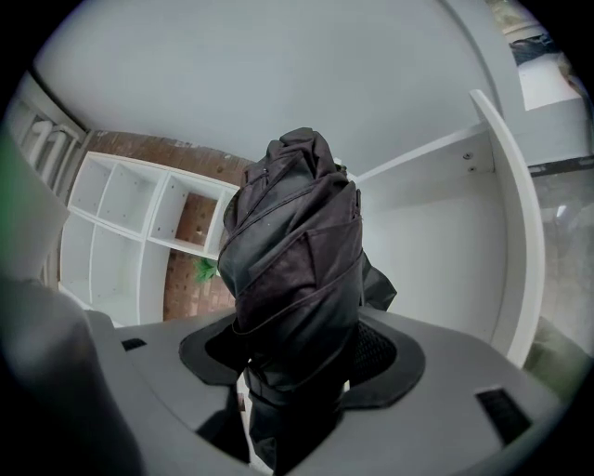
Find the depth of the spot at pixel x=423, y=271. about 18 centimeters
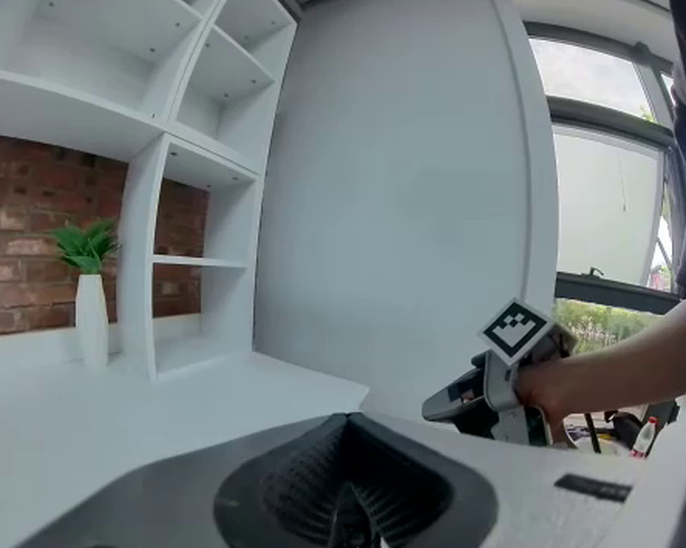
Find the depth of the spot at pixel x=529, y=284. about 63 centimeters
